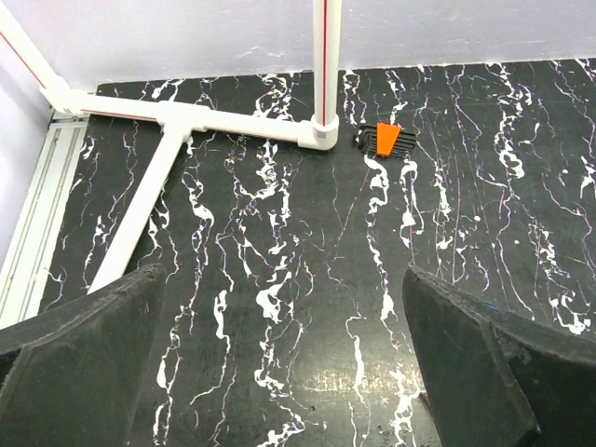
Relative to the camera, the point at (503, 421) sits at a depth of 3 in.
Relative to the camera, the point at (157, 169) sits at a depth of 19 in.
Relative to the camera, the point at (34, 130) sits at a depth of 23 in.
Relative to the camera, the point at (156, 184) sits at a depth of 19 in.
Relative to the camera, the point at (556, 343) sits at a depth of 3 in.
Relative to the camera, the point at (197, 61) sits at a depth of 23 in.
